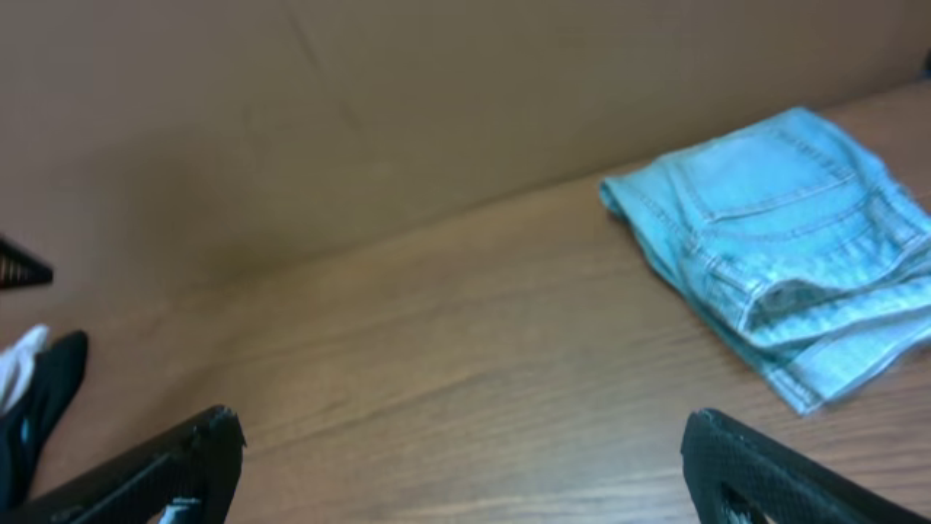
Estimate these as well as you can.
1. Determine the left-right offset of the denim located at (780, 226) from the fingertips. (in inches)
right 11.1
2. Forward gap along the gripper's axis between gripper tips and the denim located at (780, 226), in inches? Just the number.
12.7
